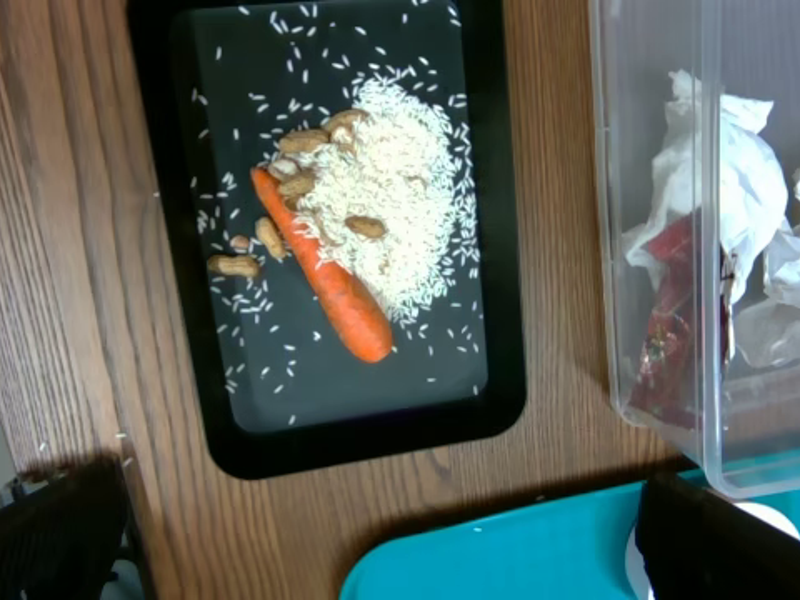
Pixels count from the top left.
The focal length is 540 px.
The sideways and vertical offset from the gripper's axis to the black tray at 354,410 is 1.9 cm to the left and 14.3 cm down.
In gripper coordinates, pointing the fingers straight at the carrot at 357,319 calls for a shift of 1.5 cm to the left and 7.4 cm down.
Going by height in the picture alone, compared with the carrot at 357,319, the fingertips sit lower.
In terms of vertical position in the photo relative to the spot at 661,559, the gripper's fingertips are further up.
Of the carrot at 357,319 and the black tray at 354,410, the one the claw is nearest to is the carrot.
